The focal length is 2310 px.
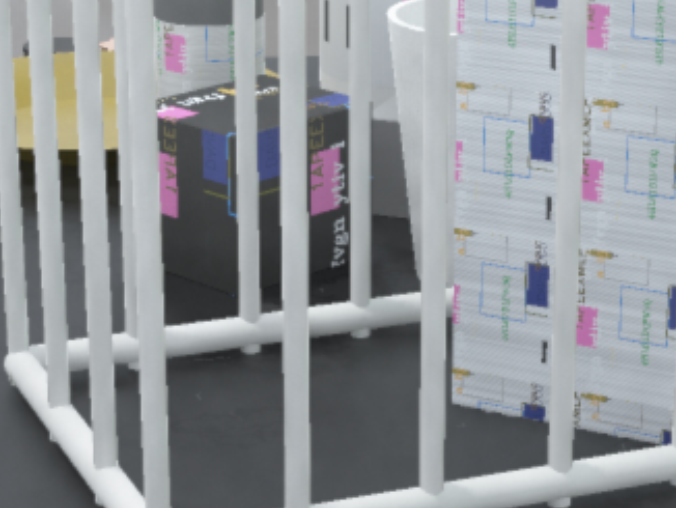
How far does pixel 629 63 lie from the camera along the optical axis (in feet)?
2.523

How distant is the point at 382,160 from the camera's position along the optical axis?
41.28 inches

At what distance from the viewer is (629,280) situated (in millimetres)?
791

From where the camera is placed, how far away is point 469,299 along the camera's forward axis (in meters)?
0.824

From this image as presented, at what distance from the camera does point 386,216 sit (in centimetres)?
105.7

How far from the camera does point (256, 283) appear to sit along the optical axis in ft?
2.899

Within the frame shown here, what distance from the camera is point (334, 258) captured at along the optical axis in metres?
0.988

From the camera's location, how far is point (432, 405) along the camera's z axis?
0.725 meters

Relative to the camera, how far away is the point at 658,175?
775mm
